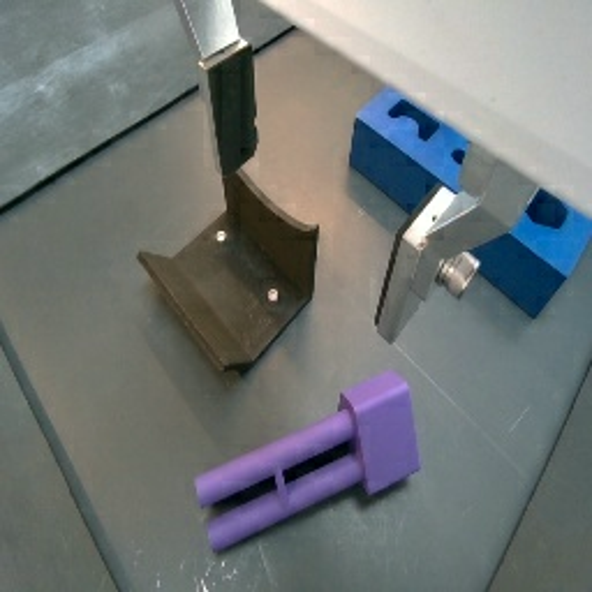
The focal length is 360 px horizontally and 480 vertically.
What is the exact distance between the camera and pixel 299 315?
337 millimetres

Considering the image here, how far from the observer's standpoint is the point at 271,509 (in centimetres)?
24.2

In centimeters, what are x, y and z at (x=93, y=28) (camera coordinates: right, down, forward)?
(-23.1, -23.7, 42.3)

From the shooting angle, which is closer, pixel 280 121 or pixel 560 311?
pixel 560 311

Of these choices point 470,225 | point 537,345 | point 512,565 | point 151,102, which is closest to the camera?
point 470,225

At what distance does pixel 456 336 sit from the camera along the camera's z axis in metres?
0.328

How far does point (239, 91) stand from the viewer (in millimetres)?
152

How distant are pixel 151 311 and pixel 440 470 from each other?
26.9 centimetres

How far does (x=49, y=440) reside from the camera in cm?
28.4

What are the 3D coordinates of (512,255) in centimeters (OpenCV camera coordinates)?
(20.2, -2.7, 32.4)

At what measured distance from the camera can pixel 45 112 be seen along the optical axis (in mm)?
400

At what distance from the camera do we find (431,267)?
11.3 cm

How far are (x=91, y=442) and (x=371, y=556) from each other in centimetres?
22.2

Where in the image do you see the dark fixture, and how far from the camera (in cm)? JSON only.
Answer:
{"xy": [234, 290], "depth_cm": 33.9}

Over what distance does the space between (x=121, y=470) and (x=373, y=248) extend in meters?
0.273

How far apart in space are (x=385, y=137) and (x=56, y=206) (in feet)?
1.174

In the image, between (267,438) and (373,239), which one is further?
(373,239)

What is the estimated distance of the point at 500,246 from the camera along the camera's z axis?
0.329 meters
